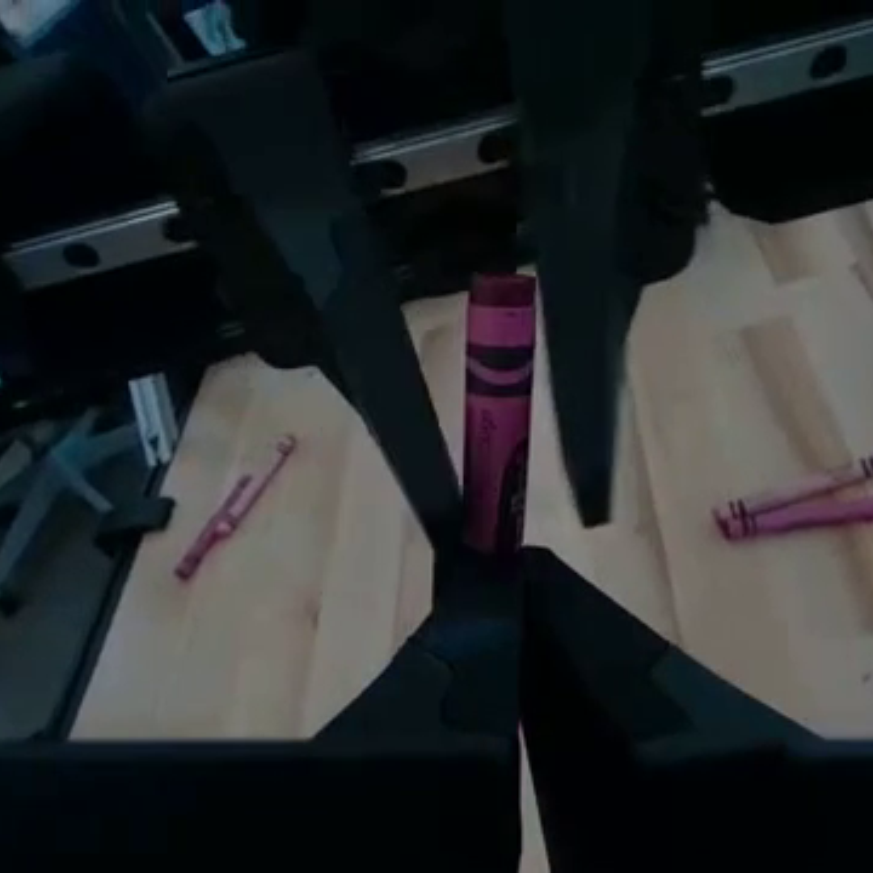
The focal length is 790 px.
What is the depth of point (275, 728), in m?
0.388
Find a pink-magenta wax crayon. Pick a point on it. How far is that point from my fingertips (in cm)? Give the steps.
Where the fingertips would meet: at (521, 576), depth: about 10.9 cm
Pink-magenta wax crayon: at (500, 401), depth: about 9.8 cm
Forward = object depth - fingertip depth = 9.8 - 10.9 = -1.1 cm
Right of the fingertips: about -0.4 cm
Down from the fingertips: about -2.3 cm
Distance = sqrt(forward^2 + right^2 + down^2) = sqrt((-1.1)^2 + (-0.4)^2 + (-2.3)^2) = 2.6 cm
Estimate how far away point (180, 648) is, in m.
0.449
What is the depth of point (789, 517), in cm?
35.5
